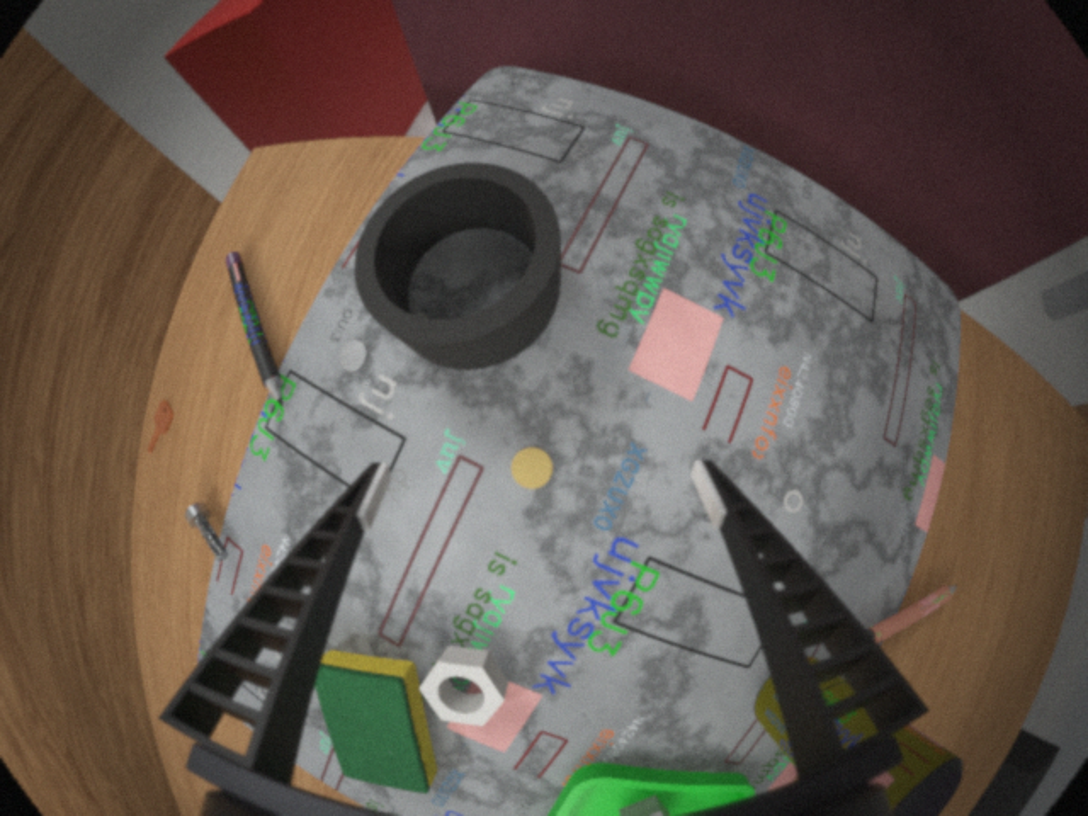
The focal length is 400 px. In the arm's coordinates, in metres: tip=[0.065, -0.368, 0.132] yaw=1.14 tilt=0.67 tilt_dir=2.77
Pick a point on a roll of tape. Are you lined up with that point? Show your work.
Roll of tape: pixel (444, 216)
Spot straight below the gripper: (549, 467)
Error right in the image ≈ -0.056 m
Error up in the image ≈ 0.134 m
Image right, in the arm's axes = (cos(yaw), sin(yaw)) = (cos(1.14), sin(1.14)) = (0.418, 0.909)
Image up, in the arm's axes = (-sin(yaw), cos(yaw)) = (-0.909, 0.418)
Move = error right × image right + error up × image up = -0.056 × (0.418, 0.909) + 0.134 × (-0.909, 0.418) = (-0.145, 0.005) m
Goal = tip + move = (0.065, -0.368) + (-0.145, 0.005) = (-0.080, -0.363) m
Distance to move = √((-0.145)² + 0.005²) = 0.145 m
Lined up (within 0.02 m)? 0.145 ≥ 0.02, so no
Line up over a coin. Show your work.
Coin: pixel (531, 468)
Spot straight below the gripper: (549, 467)
Error right in the image ≈ -0.009 m
Error up in the image ≈ 0.000 m
Image right, in the arm's axes = (cos(yaw), sin(yaw)) = (cos(1.14), sin(1.14)) = (0.418, 0.909)
Image up, in the arm's axes = (-sin(yaw), cos(yaw)) = (-0.909, 0.418)
Move = error right × image right + error up × image up = -0.009 × (0.418, 0.909) + 0.000 × (-0.909, 0.418) = (-0.004, -0.008) m
Goal = tip + move = (0.065, -0.368) + (-0.004, -0.008) = (0.061, -0.376) m
Distance to move = √((-0.004)² + (-0.008)²) = 0.009 m
Lined up to begin with (within 0.02 m)? 0.009 < 0.02, so yes
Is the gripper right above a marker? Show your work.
Marker: pixel (254, 327)
Spot straight below the gripper: (549, 467)
Error right in the image ≈ -0.185 m
Error up in the image ≈ 0.082 m
Image right, in the arm's axes = (cos(yaw), sin(yaw)) = (cos(1.14), sin(1.14)) = (0.418, 0.909)
Image up, in the arm's axes = (-sin(yaw), cos(yaw)) = (-0.909, 0.418)
Move = error right × image right + error up × image up = -0.185 × (0.418, 0.909) + 0.082 × (-0.909, 0.418) = (-0.152, -0.134) m
Goal = tip + move = (0.065, -0.368) + (-0.152, -0.134) = (-0.087, -0.502) m
Distance to move = √((-0.152)² + (-0.134)²) = 0.203 m
Lined up (within 0.02 m)? 0.203 ≥ 0.02, so no
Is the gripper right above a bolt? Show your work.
Bolt: pixel (201, 519)
Spot straight below the gripper: (549, 467)
Error right in the image ≈ -0.228 m
Error up in the image ≈ -0.043 m
Image right, in the arm's axes = (cos(yaw), sin(yaw)) = (cos(1.14), sin(1.14)) = (0.418, 0.909)
Image up, in the arm's axes = (-sin(yaw), cos(yaw)) = (-0.909, 0.418)
Move = error right × image right + error up × image up = -0.228 × (0.418, 0.909) + (-0.043) × (-0.909, 0.418) = (-0.056, -0.225) m
Goal = tip + move = (0.065, -0.368) + (-0.056, -0.225) = (0.009, -0.593) m
Distance to move = √((-0.056)² + (-0.225)²) = 0.232 m
Lined up (within 0.02 m)? 0.232 ≥ 0.02, so no
